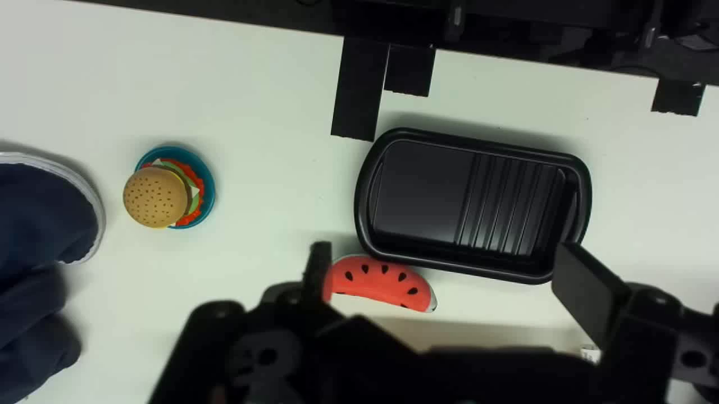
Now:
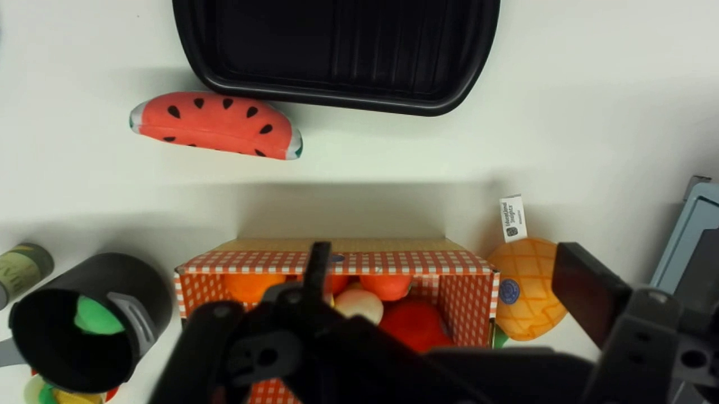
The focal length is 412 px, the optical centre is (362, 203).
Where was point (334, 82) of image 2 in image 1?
[457, 251]
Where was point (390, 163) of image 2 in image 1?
[491, 309]
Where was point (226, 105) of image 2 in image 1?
[383, 271]
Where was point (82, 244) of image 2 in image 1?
hidden
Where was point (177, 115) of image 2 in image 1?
[350, 278]
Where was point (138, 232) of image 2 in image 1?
hidden
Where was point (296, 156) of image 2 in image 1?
[432, 310]
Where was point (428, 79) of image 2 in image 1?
[528, 253]
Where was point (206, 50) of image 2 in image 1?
[370, 227]
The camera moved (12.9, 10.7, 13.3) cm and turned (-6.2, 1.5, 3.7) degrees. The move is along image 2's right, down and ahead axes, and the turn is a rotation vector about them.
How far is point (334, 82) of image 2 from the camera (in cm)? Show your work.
Same point in image 1: (457, 251)
Lens distortion: small
With the camera's turn undone = (457, 251) rotated by (6.2, -1.5, -3.7) degrees = (447, 200)
Disparity in y = 200 − 82 = 118 px
Pixels from centre = 200 − 203 = -3 px
Depth = (focal length × move down − pixels from centre × move ahead) / disparity = (412 × 10.7 − (-3) × 13.3) / 118 = (4408.4 − (-39.9)) / 118 = 4448.3 / 118 = 37.7 cm
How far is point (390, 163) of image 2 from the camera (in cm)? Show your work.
Same point in image 1: (491, 309)
Lens distortion: small
With the camera's turn undone = (491, 309) rotated by (6.2, -1.5, -3.7) degrees = (482, 254)
Disparity in x = 482 − 390 = 92 px
Pixels from centre = 482 − 362 = 120 px
Depth = (focal length × move right − pixels from centre × move ahead) / disparity = (412 × 12.9 − 120 × 13.3) / 92 = (5314.8 − 1596) / 92 = 3718.8 / 92 = 40.4 cm
